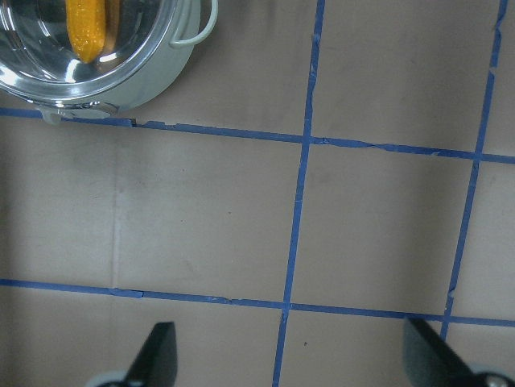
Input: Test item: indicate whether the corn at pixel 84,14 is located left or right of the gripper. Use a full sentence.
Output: The lateral correction needed for the corn at pixel 84,14 is to the left.
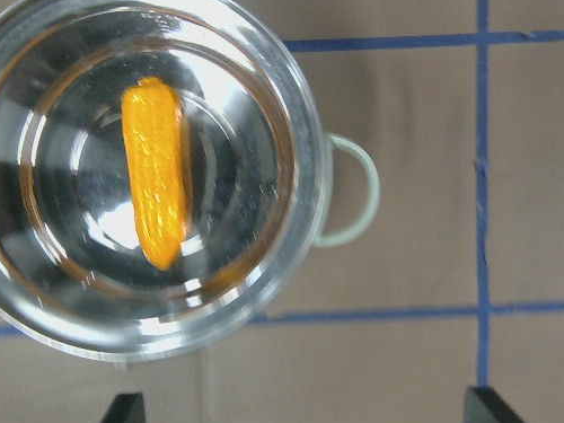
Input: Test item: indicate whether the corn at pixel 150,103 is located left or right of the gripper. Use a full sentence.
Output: The lateral correction needed for the corn at pixel 150,103 is to the left.
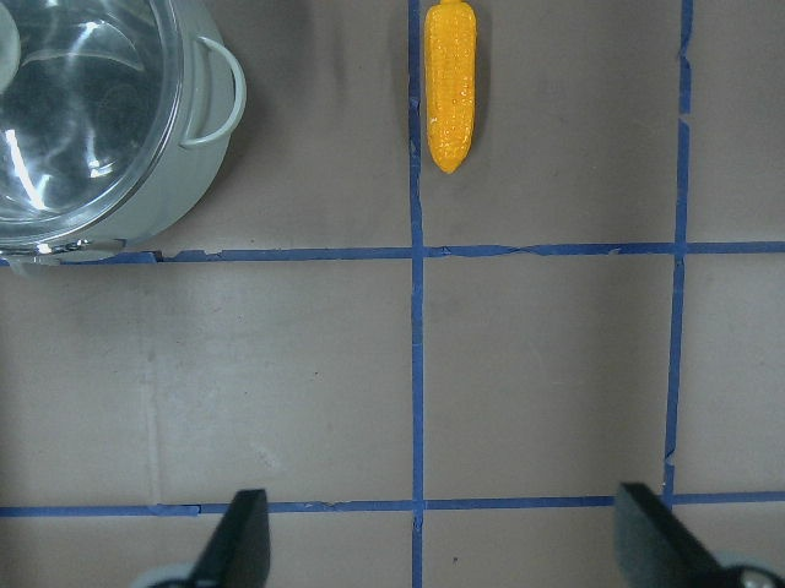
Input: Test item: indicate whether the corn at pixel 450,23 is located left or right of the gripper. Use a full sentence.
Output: The lateral correction needed for the corn at pixel 450,23 is to the right.
